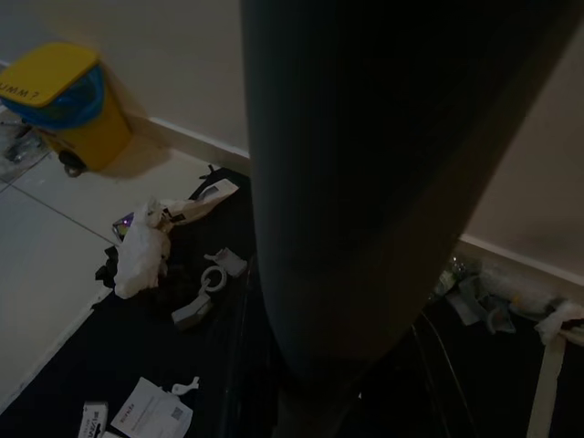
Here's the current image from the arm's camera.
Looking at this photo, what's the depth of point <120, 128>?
Maybe 82.9 cm.
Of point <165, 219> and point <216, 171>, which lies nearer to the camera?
Should be point <165, 219>.
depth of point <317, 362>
Looks like 6.4 cm.
